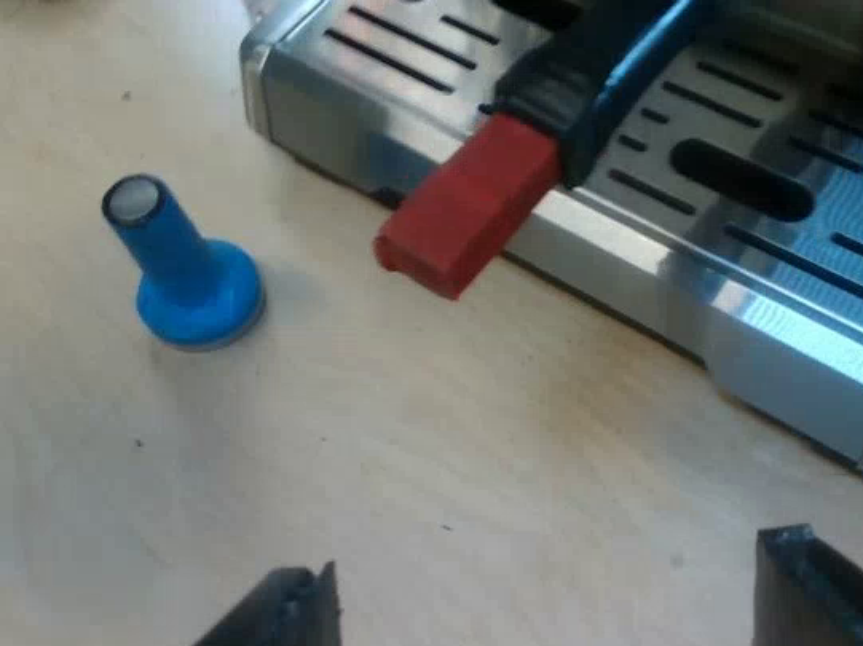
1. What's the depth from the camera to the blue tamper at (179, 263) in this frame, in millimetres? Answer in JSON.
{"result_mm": 375}
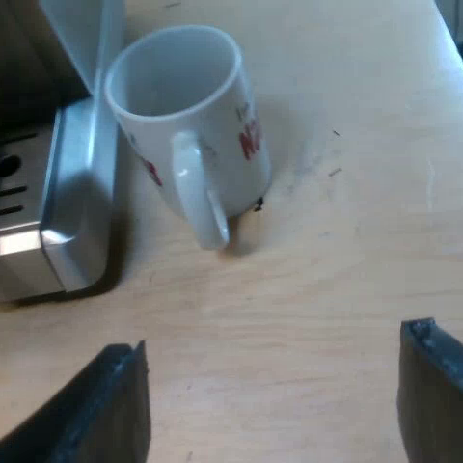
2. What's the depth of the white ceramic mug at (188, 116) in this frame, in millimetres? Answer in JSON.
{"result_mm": 318}
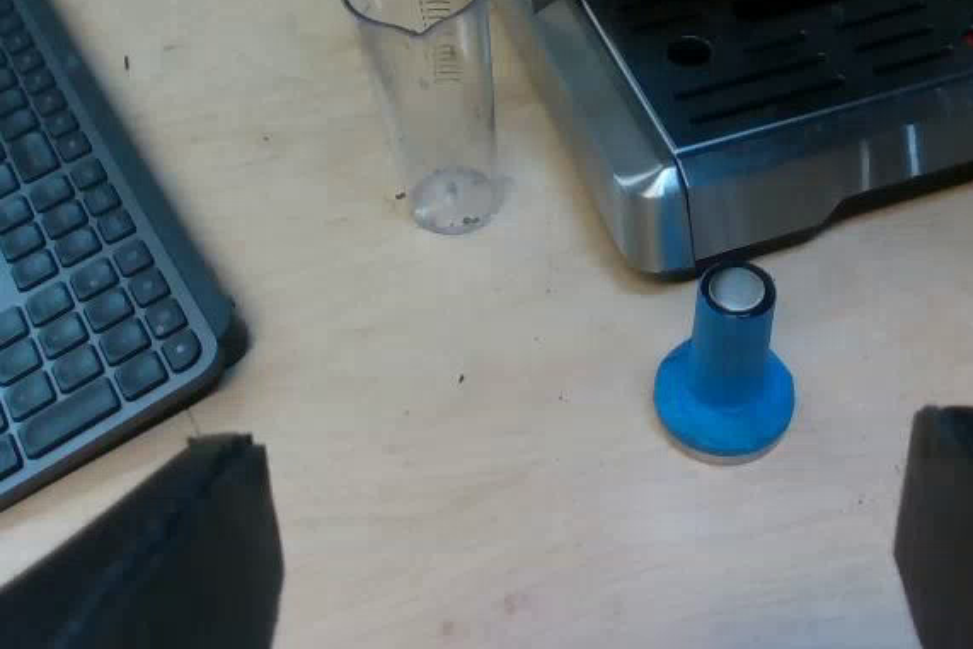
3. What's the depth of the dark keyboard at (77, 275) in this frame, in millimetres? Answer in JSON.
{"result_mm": 419}
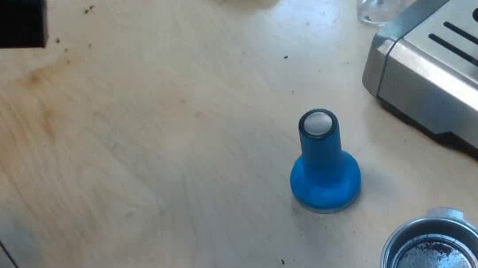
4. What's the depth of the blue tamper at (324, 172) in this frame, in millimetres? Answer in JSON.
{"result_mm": 359}
